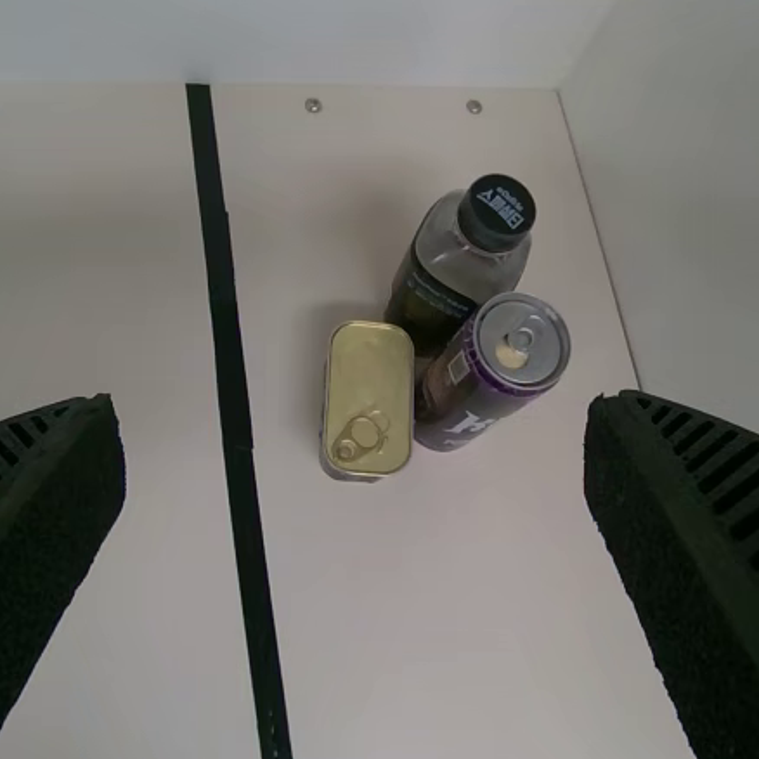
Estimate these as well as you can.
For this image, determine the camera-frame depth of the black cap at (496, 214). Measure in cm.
35.9 cm or so.
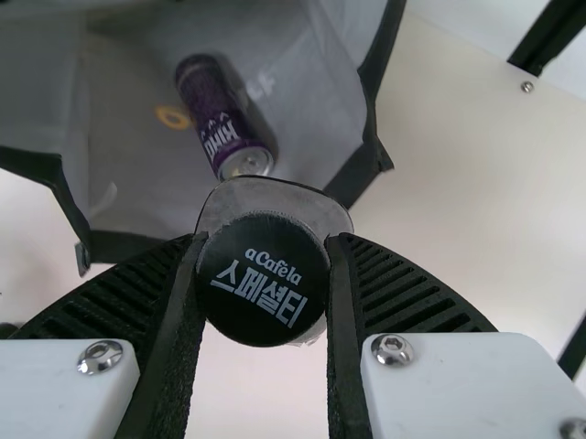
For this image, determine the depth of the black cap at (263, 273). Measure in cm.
9.7 cm or so.
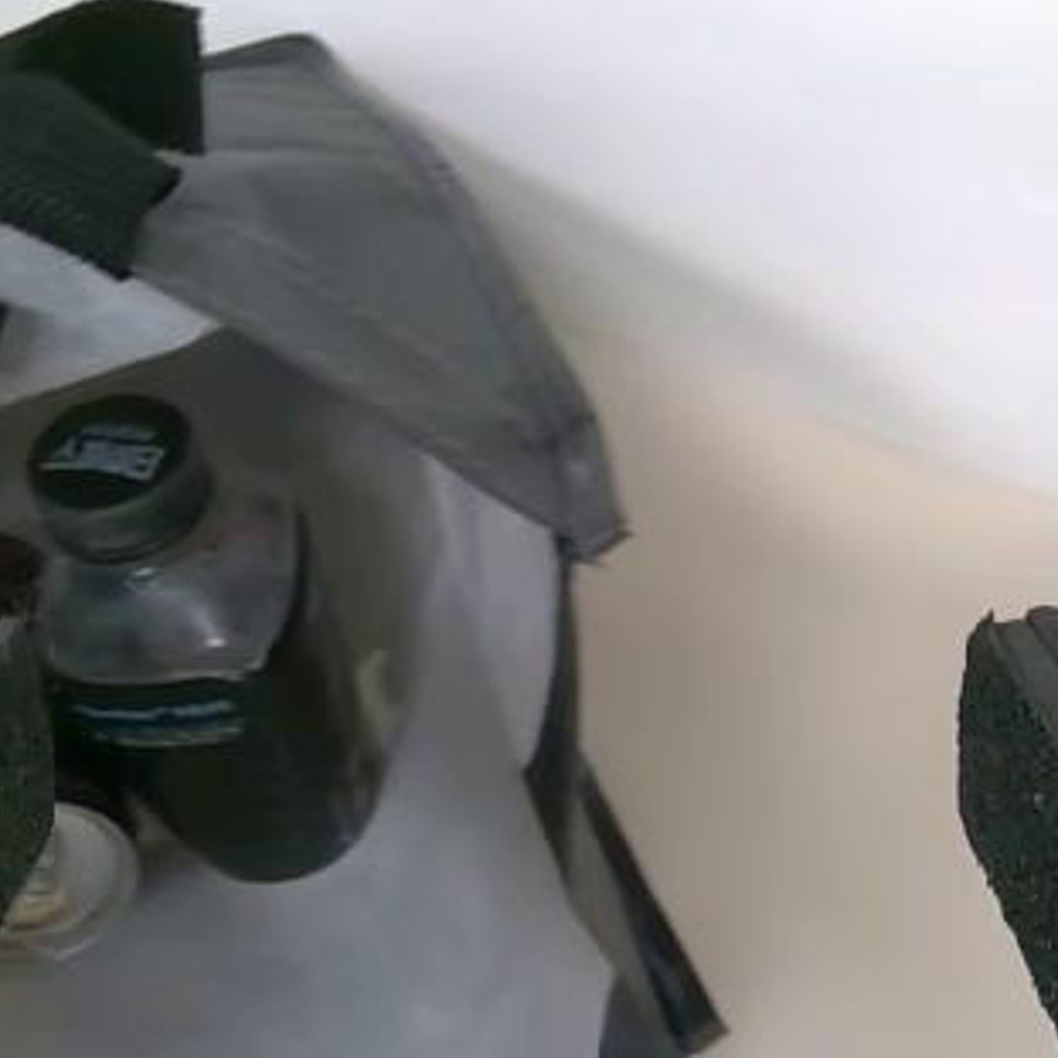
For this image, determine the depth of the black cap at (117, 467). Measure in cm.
30.1 cm or so.
